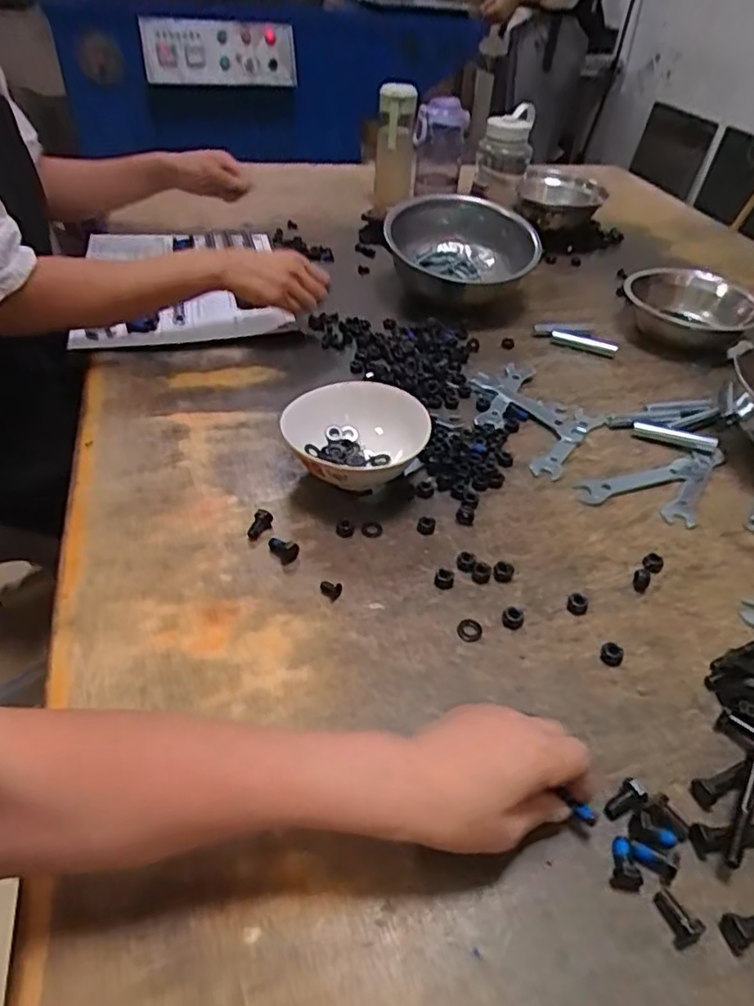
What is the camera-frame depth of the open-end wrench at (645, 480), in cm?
65.3
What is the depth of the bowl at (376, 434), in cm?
60.2
